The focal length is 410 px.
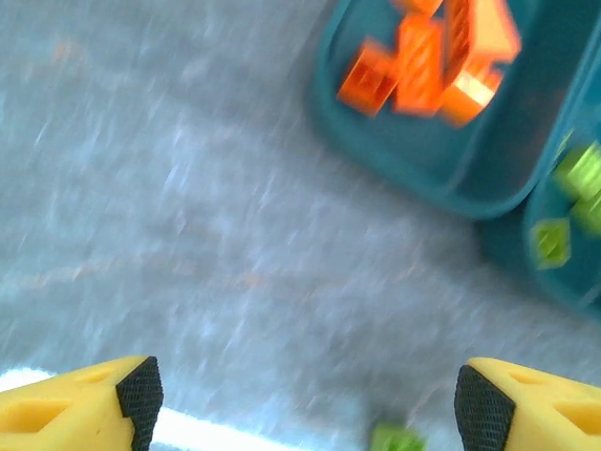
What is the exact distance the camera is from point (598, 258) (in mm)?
356

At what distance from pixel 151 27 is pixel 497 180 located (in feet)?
0.826

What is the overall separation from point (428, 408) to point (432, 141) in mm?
205

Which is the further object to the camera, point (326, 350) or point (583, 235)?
point (583, 235)

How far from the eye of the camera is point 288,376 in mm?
286

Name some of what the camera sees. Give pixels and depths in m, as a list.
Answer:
- orange-filled container (413, 155): 0.308 m

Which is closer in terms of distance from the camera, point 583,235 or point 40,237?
point 40,237

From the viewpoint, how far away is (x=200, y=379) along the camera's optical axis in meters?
0.270

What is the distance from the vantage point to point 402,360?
1.013 ft

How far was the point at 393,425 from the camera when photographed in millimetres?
307

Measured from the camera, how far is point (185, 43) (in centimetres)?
26.8

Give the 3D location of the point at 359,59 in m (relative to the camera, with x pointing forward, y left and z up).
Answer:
(0.273, -0.039, 0.111)

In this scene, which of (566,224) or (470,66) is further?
(566,224)

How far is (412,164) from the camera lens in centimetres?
30.8

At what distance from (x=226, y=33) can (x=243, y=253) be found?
14.8 centimetres

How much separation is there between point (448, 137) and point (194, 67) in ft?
0.632

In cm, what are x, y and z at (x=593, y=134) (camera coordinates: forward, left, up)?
(35.8, -25.8, 8.0)

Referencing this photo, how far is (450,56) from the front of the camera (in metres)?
0.309
